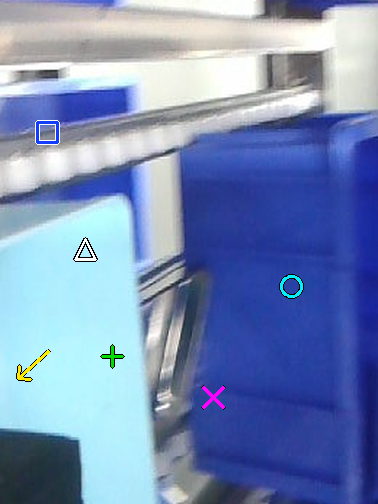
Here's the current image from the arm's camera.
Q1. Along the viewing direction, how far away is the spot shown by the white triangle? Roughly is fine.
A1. 40 centimeters

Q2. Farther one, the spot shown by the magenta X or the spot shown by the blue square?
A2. the spot shown by the magenta X

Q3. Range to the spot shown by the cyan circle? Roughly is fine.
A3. 62 centimeters

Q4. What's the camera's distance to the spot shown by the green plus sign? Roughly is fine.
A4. 41 centimeters

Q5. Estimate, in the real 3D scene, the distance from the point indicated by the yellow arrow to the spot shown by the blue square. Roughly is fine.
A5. 16 centimeters

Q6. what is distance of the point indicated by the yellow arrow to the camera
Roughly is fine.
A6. 45 centimeters

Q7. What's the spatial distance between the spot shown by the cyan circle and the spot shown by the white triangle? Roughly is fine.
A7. 27 centimeters

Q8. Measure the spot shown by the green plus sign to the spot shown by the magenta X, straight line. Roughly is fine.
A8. 30 centimeters

